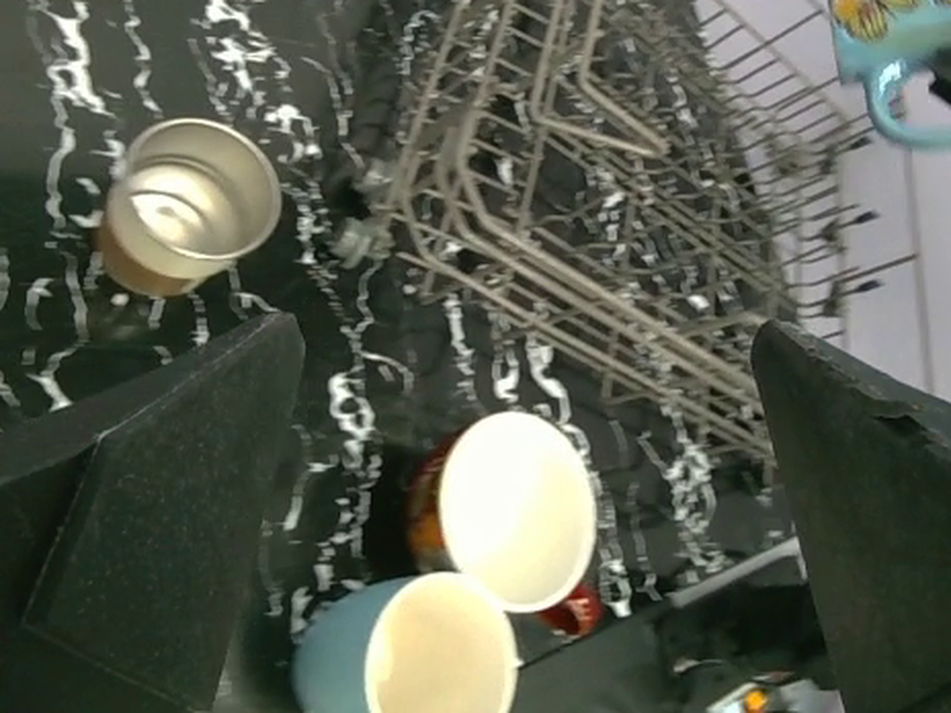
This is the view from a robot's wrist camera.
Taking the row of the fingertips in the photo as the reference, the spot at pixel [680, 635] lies below it.
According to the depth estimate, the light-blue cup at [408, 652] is 16.0 inches from the camera.
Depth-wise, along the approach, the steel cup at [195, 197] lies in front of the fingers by 9.1 inches.
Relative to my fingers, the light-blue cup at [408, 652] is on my left.
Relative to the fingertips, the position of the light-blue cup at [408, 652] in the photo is lower.
